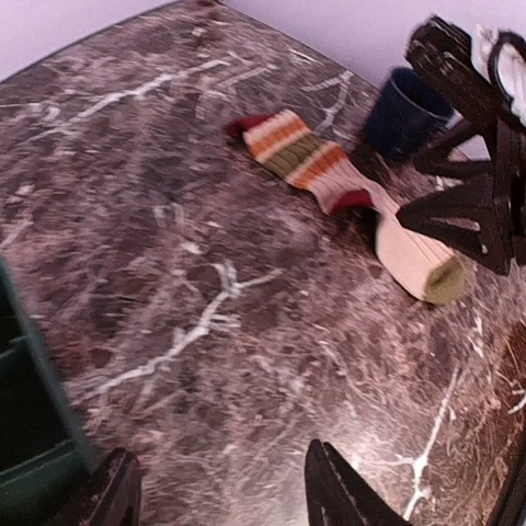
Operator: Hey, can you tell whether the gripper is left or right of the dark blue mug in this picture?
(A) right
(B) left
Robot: B
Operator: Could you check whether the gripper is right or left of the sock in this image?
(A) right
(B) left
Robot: B
